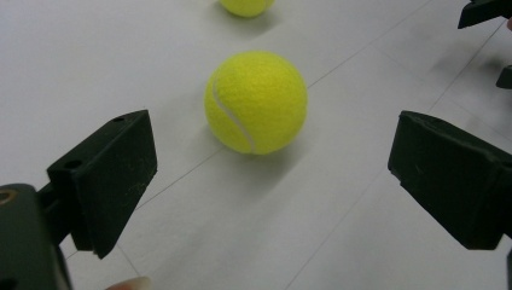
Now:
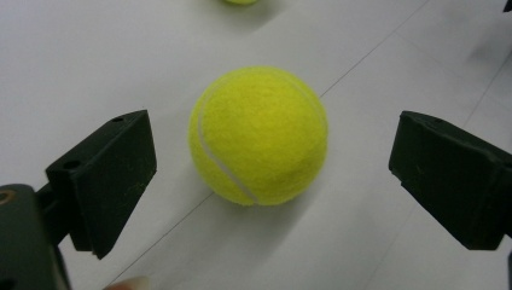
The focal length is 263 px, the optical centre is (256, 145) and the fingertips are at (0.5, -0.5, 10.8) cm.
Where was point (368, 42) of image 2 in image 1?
[349, 51]
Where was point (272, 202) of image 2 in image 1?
[264, 150]
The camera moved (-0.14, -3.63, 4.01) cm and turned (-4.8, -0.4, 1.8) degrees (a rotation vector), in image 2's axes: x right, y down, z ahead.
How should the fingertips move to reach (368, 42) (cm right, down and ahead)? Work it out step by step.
In image 1: (349, 51)
Lens distortion: small
Corrected for the turn = (349, 51) rotated by (4.8, 0.4, -1.8) degrees = (351, 22)
Shift in y = 22 - 42 = -20 px
Pixels from centre = 22 - 145 = -123 px
Depth = (focal length · move down - pixels from centre · move ahead) / shift = (263 · (-3.63) - (-123) · 4.01) / (-20) = (-954.69 - (-493.23)) / (-20) = -461.46 / (-20) = 23.1 cm
Right of the camera ≈ 10.0 cm
Down from the camera ≈ -9.1 cm
Offset = (right, down, depth) - fingertips = (10.0, -9.1, 23.1) - (0.5, -0.5, 10.8) = (9.5, -8.6, 12.3) cm
Would the fingertips close on that exact spot? no
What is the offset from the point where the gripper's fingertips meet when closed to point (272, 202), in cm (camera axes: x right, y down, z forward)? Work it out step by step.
In image 1: (264, 150)
Lens distortion: small
Corrected for the turn = (264, 150) rotated by (4.8, 0.4, -1.8) degrees = (266, 128)
Shift in y = 128 - 202 = -74 px
Pixels from centre = 128 - 145 = -17 px
Depth = (focal length · move down - pixels from centre · move ahead) / shift = (263 · (-3.63) - (-17) · 4.01) / (-74) = (-954.69 - (-68.17)) / (-74) = -886.52 / (-74) = 12.0 cm
Right of the camera = (x - centre x) · depth / focal length = (272 - 256) · 12.0 / 263 = 0.7 cm
Down from the camera = (y - centre y) · depth / focal length = (202 - 145) · 12.0 / 263 = 2.6 cm
Offset = (right, down, depth) - fingertips = (0.7, 2.6, 12.0) - (0.5, -0.5, 10.8) = (0.2, 3.1, 1.2) cm
Would the fingertips close on that exact spot? no
